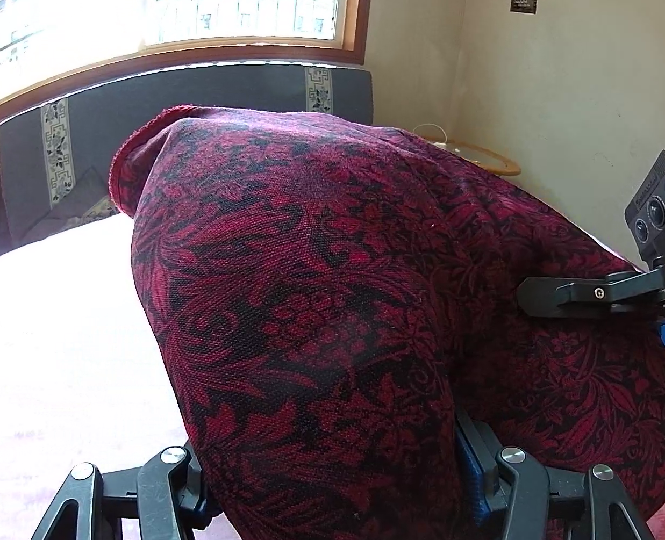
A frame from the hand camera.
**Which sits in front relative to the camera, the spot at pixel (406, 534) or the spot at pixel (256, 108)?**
the spot at pixel (406, 534)

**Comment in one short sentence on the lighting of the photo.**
Bright daylight from the window overexposes the left side of the scene.

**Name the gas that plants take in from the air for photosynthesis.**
Carbon dioxide

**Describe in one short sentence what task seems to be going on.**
Grippers are holding up a piece of patterned fabric, perhaps to fold or spread it.

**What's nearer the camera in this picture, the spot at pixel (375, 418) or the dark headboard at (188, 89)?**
the spot at pixel (375, 418)

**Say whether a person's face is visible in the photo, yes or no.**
No, no face is visible.

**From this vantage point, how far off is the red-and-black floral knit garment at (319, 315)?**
83 mm

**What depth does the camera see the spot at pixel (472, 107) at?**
1594 mm

